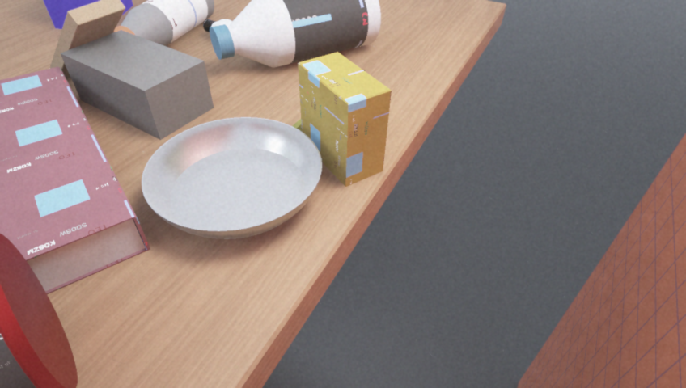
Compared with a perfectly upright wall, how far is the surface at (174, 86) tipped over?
0°
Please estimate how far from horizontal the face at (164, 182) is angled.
52°
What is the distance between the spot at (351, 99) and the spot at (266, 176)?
0.088 m
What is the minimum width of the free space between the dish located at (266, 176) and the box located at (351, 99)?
0.009 m
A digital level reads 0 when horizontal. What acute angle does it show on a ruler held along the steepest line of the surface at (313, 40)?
85°
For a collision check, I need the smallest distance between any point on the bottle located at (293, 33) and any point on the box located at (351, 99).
0.103 m
